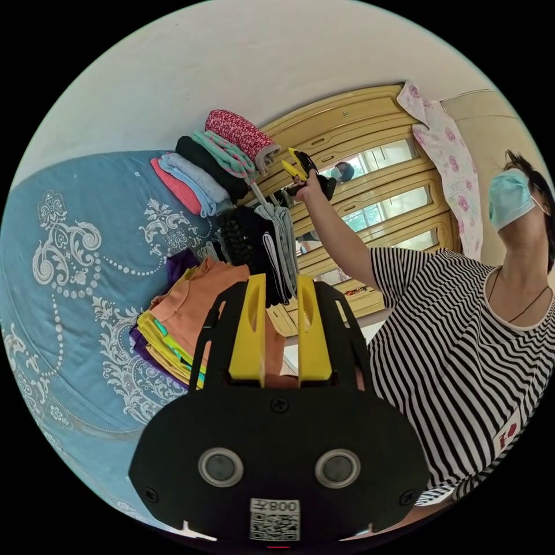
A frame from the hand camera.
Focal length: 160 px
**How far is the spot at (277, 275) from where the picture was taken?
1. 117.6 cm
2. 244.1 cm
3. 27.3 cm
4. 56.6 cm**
4

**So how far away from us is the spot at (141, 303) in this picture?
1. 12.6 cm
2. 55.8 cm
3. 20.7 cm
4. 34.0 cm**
4

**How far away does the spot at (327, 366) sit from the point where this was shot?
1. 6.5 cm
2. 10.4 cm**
1

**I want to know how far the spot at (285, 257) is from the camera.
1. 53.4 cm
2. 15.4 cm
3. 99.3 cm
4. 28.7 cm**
1

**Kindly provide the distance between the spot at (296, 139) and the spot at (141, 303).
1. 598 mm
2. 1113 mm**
2

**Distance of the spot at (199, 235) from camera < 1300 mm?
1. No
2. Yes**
2

